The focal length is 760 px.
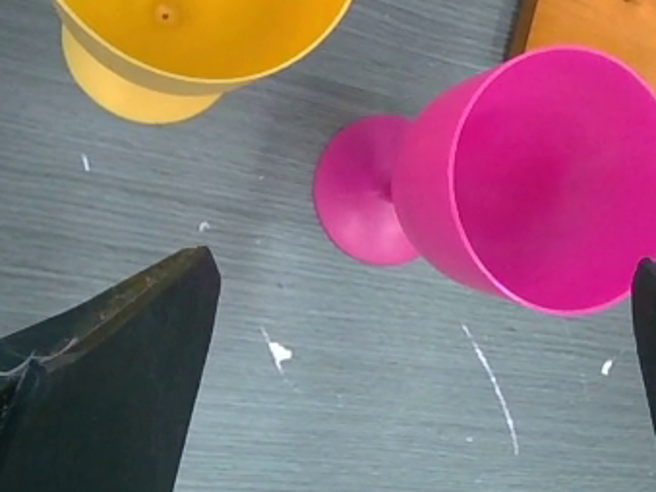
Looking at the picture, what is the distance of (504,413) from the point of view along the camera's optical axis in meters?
0.406

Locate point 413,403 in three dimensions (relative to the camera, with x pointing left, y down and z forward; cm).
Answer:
(-4.4, 8.0, 39.1)

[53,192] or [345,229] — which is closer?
[53,192]

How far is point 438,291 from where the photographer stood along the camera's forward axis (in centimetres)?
39.2

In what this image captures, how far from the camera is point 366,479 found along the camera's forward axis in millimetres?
387

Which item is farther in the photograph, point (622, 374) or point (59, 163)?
point (622, 374)

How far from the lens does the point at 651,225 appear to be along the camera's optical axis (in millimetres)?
241

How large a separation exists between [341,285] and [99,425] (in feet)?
0.902

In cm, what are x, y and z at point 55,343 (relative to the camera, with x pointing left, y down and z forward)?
(3.4, 1.2, 10.2)

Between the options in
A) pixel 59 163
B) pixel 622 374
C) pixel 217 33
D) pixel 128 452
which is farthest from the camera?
pixel 622 374

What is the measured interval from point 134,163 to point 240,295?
0.250 feet

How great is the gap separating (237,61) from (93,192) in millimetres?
120

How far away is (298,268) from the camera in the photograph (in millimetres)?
371

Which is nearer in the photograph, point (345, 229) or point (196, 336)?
point (196, 336)

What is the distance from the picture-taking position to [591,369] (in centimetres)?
42.1

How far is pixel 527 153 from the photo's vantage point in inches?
11.79

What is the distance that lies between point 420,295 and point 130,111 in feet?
0.540

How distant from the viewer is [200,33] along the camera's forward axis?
0.295 m

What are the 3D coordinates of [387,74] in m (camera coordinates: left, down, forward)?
(-0.030, -0.086, 0.377)

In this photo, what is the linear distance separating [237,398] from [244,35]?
0.567ft

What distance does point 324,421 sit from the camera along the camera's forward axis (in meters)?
0.379

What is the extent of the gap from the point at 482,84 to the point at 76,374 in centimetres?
15.1

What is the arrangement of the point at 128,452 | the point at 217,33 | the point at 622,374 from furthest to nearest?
1. the point at 622,374
2. the point at 217,33
3. the point at 128,452
